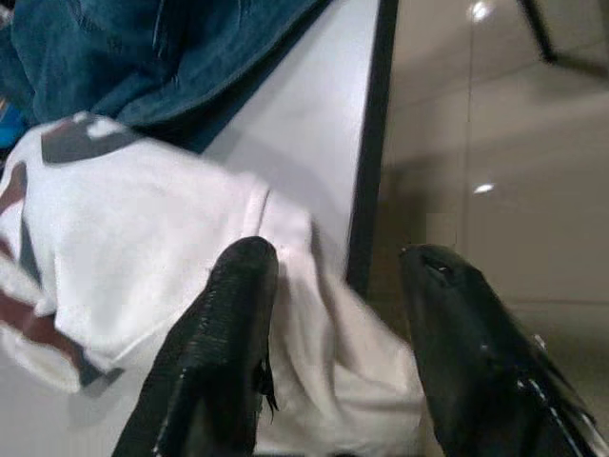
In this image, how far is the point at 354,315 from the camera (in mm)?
115

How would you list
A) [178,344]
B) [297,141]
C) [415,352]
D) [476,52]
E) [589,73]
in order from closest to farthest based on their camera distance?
[178,344] → [415,352] → [297,141] → [589,73] → [476,52]

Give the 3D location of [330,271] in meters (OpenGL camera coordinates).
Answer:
(0.008, -0.014, -0.126)

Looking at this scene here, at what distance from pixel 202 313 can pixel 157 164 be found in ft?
0.383

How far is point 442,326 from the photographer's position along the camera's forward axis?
73mm

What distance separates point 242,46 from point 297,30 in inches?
1.42

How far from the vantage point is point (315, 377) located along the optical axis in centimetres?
9.9

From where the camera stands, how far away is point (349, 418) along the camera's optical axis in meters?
0.097

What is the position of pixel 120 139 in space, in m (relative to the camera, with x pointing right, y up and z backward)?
(-0.091, 0.045, -0.188)

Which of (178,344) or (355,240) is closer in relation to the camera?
(178,344)

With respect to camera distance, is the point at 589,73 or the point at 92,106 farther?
the point at 589,73

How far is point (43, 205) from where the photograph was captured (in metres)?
0.170

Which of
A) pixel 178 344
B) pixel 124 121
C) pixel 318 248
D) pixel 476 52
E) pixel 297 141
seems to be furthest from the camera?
pixel 476 52

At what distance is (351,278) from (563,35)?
105.2 centimetres

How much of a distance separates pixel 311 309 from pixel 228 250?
3.2cm

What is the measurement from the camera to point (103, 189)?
158 millimetres

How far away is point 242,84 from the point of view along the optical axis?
0.756 feet

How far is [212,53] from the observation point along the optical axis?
236mm

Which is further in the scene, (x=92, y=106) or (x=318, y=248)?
(x=92, y=106)

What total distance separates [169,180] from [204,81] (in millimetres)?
107

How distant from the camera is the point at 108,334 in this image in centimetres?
12.7

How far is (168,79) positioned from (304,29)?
0.099 meters

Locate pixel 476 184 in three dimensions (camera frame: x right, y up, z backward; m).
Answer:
(0.401, 0.109, -0.904)
